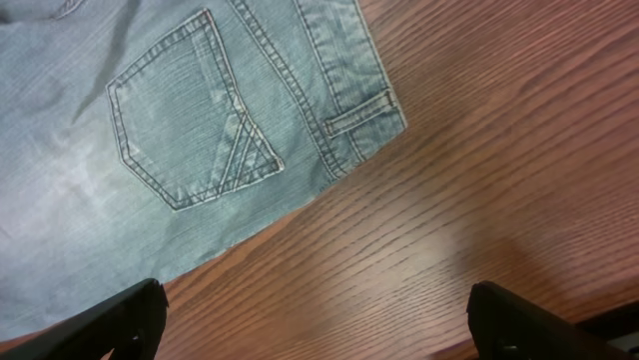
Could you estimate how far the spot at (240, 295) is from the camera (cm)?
~30.3 centimetres.

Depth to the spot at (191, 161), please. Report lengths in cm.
~27.4 centimetres.

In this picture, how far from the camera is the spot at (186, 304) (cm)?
~31.4 centimetres.

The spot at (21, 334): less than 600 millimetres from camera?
Yes.

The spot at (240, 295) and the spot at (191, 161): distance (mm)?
~132 millimetres.

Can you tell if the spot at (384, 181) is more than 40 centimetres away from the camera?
No.

